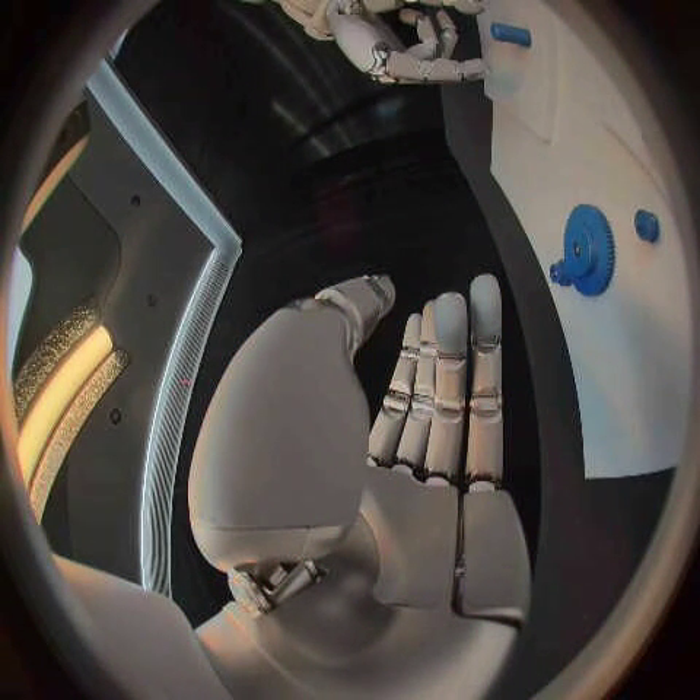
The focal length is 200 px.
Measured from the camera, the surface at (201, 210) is 114 cm away.
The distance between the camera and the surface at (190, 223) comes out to 109 cm.
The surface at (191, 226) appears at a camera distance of 110 cm.
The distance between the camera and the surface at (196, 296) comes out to 116 cm.
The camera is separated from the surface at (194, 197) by 106 cm.
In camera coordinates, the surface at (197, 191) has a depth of 107 cm.
